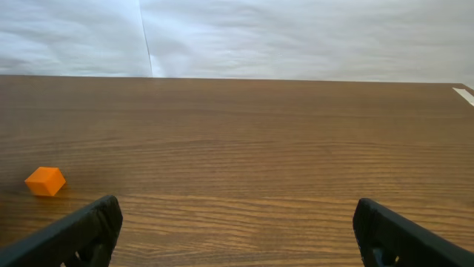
Q: Looking at this photo, what's the depth of the orange cube at pixel <45, 182>?
A: ~29.8 cm
Q: Width across the orange cube at pixel <45, 182>, please.
A: ~4.2 cm
